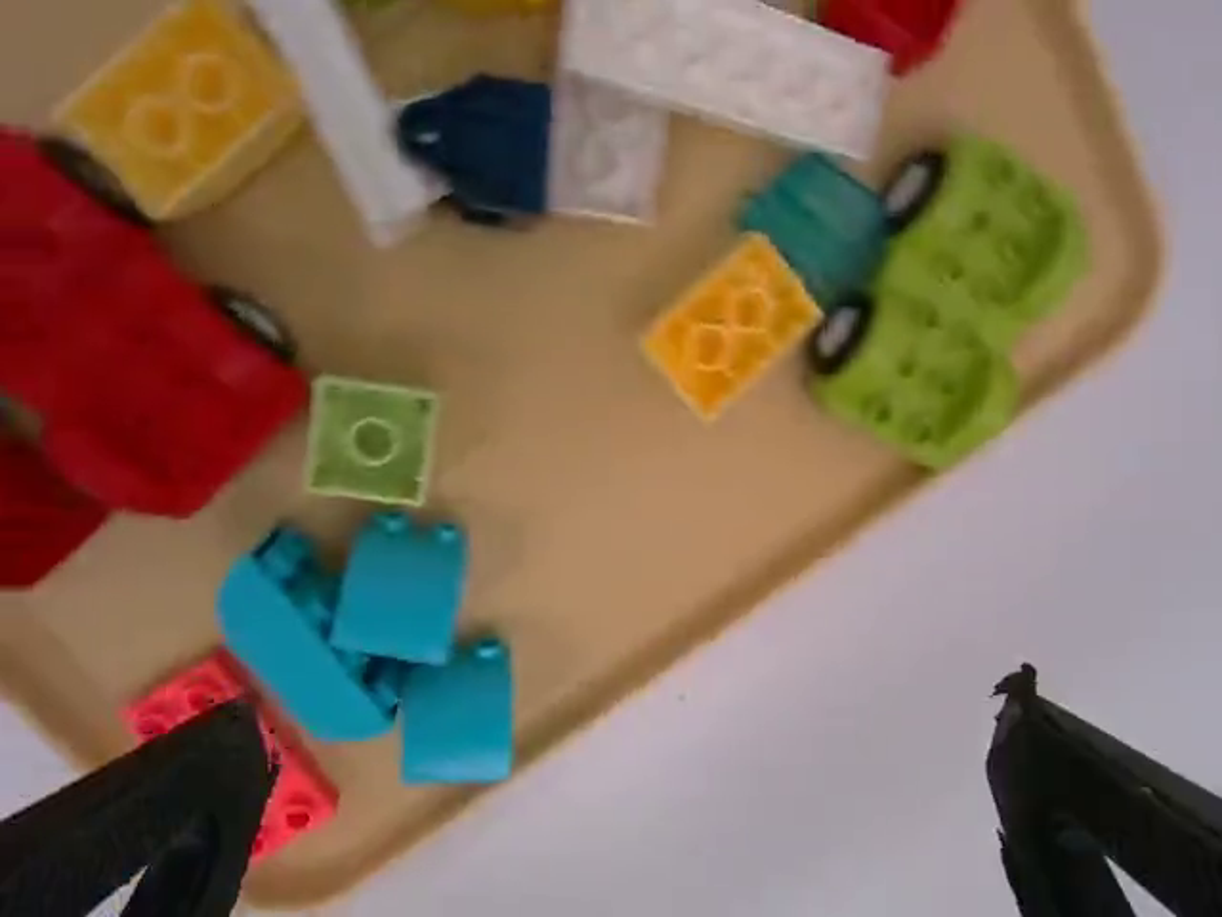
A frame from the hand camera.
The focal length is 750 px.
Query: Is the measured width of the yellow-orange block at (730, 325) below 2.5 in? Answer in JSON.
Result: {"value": true}
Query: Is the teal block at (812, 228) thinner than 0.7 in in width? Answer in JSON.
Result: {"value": false}
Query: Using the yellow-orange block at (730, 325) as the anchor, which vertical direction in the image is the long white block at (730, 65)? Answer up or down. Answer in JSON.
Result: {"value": "up"}
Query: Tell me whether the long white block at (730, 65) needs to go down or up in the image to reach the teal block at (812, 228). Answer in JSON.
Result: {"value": "down"}
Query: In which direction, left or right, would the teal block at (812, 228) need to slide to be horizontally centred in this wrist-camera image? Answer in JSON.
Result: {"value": "left"}
